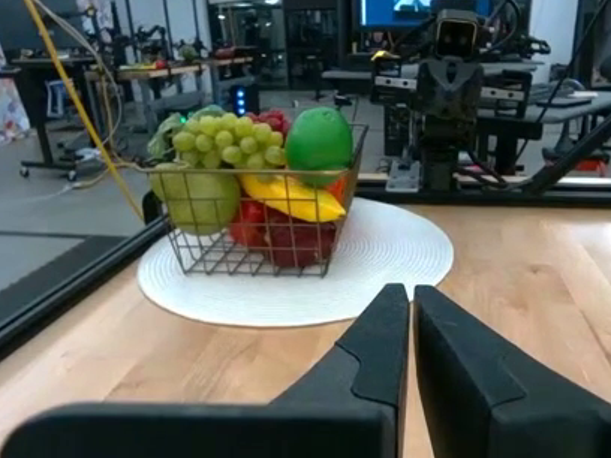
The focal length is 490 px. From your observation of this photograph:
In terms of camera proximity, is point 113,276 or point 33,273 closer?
point 113,276

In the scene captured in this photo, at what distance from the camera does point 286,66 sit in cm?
510.8

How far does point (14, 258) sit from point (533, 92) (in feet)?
9.306

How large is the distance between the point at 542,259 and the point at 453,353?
1.710 feet

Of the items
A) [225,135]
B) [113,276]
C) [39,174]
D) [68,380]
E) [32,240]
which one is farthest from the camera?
[39,174]

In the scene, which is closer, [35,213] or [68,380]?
[68,380]

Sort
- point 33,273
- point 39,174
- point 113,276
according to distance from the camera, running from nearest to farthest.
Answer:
point 113,276
point 33,273
point 39,174

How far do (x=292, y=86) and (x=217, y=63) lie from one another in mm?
806

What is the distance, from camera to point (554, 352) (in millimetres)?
370

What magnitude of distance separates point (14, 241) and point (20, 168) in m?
2.024

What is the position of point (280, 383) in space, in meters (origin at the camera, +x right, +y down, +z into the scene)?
(-0.018, 0.116, 0.368)

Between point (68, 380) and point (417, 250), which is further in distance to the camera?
point (417, 250)

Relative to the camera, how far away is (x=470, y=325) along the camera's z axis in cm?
8.1

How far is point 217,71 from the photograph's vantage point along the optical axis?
5.390 metres

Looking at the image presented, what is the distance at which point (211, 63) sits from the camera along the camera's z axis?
17.059 ft

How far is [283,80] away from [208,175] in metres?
4.903

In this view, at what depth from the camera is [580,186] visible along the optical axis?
723 mm

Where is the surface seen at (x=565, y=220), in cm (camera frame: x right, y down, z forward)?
(36.0, -1.1, 63.4)

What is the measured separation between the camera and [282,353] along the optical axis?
0.403 metres

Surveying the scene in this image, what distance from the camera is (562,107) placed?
115.8 cm

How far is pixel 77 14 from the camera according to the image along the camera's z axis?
4.631m

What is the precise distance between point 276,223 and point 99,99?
4.826 m

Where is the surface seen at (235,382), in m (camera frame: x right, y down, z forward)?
(-0.051, 0.116, 0.373)
